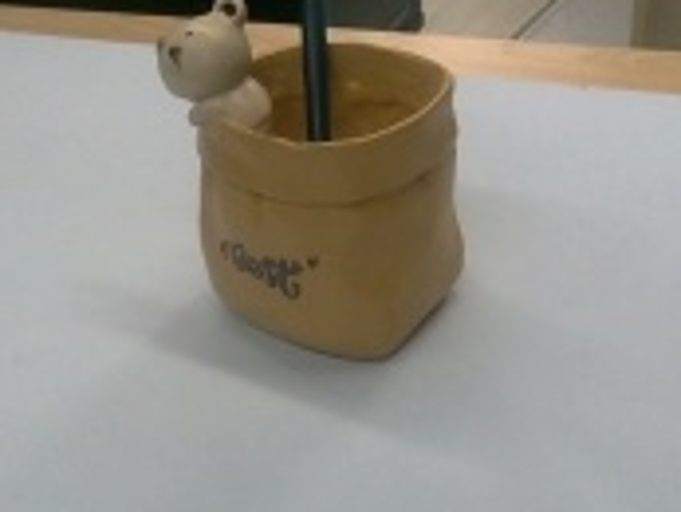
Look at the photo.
depth from camera for the pot at <332, 234>
(in centimetres) Answer in JSON. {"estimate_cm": 24.0}
depth from camera for pixel <627, 332>
(in centimetres) Answer in JSON. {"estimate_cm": 26.5}
depth from camera for pixel <53, 466>
(in centimetres) Answer in JSON. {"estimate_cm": 24.2}
depth from camera for pixel <450, 175>
(in centimetres) Answer in JSON. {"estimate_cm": 25.7}
